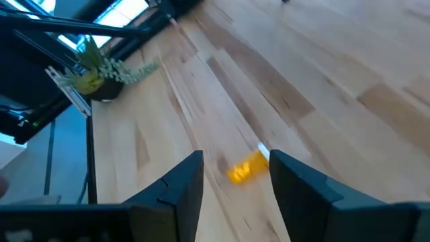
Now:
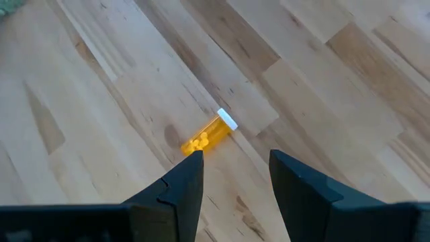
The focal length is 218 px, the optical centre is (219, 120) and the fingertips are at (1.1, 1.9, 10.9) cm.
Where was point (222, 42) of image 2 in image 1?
[270, 98]
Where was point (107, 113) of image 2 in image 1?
[180, 144]
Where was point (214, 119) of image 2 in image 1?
[255, 152]
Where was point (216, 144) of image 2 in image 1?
[255, 173]
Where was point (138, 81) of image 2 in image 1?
[206, 123]
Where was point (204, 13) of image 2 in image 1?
[259, 78]
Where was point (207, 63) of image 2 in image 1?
[257, 112]
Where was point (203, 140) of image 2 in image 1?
[245, 168]
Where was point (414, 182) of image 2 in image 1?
out of view
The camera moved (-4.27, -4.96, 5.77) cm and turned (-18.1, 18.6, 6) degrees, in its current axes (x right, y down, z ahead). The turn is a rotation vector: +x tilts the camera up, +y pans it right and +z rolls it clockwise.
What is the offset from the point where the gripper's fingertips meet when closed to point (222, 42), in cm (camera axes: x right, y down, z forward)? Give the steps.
Match in image 1: (270, 98)
Lens distortion: small
Corrected for the turn = (270, 98) rotated by (18.1, -18.6, -6) degrees = (192, 22)
Disparity in x = 192 - 222 = -30 px
Pixels from centre = 192 - 219 = -27 px
Depth = (focal length * move right - pixels from centre * move ahead) / disparity = (218 * (-4.27) - (-27) * 5.77) / (-30) = (-930.86 - (-155.79)) / (-30) = -775.07 / (-30) = 25.8 cm
Right of the camera ~ 0.3 cm
Down from the camera ~ -9.4 cm
From the fingertips = (right, down, depth) - fingertips = (0.3, -9.4, 25.8) - (1.1, 1.9, 10.9) = (-0.8, -11.3, 14.9) cm
Would closing now pinch that exact spot? no
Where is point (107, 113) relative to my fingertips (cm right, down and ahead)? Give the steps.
Match in image 1: (180, 144)
Lens distortion: small
Corrected for the turn = (180, 144) rotated by (18.1, -18.6, -6) degrees = (97, 81)
Disparity in y = 81 - 113 = -32 px
Pixels from centre = 81 - 120 = -39 px
Depth = (focal length * move down - pixels from centre * move ahead) / disparity = (218 * (-4.96) - (-39) * 5.77) / (-32) = (-1081.28 - (-225.03)) / (-32) = -856.25 / (-32) = 26.8 cm
Right of the camera ~ -14.0 cm
Down from the camera ~ -0.9 cm
From the fingertips = (right, down, depth) - fingertips = (-14.0, -0.9, 26.8) - (1.1, 1.9, 10.9) = (-15.1, -2.8, 15.9) cm
Would closing now pinch that exact spot? no
